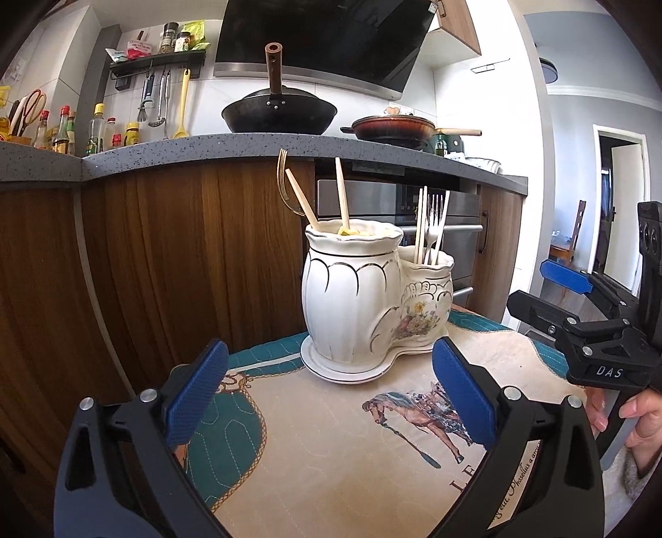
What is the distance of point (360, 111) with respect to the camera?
104.1 cm

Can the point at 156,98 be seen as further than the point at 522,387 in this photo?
Yes

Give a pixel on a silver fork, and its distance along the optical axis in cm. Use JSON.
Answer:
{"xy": [435, 219], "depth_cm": 30.5}

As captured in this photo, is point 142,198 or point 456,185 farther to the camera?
point 456,185

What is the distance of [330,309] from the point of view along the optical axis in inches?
8.01

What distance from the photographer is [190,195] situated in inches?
15.01

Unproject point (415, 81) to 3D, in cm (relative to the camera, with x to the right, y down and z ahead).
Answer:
(50.9, -110.6, 111.2)

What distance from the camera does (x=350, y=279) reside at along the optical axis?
0.636ft

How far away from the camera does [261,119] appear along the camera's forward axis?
0.578m

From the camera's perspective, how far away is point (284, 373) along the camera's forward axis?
252 mm

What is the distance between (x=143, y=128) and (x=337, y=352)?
100.7 centimetres

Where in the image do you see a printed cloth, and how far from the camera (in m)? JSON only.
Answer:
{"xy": [331, 446], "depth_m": 0.169}

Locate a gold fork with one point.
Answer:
[281, 182]

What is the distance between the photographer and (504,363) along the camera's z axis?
0.243m

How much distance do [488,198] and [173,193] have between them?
3.058 ft

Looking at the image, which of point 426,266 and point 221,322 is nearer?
point 426,266

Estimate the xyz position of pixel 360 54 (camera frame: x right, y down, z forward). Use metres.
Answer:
(0.147, -0.959, 0.810)

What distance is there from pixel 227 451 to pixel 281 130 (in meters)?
0.716

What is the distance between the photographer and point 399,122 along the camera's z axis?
2.402ft
